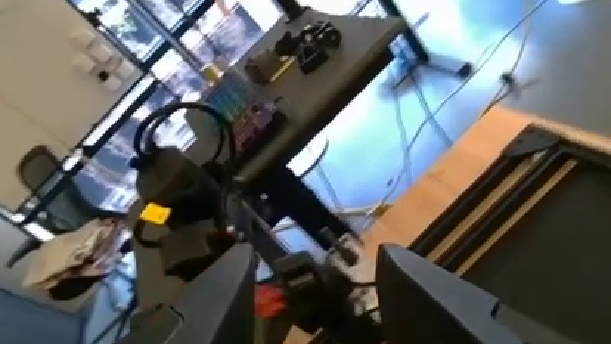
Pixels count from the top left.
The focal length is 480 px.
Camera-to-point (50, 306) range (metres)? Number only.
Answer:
3.21
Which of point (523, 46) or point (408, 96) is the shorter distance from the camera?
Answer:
point (523, 46)
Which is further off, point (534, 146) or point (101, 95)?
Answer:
point (101, 95)
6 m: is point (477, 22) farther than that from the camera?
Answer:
No.
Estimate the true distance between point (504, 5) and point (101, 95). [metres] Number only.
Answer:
2.36
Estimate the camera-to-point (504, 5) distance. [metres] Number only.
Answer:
2.59
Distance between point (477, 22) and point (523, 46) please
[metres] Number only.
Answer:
0.44
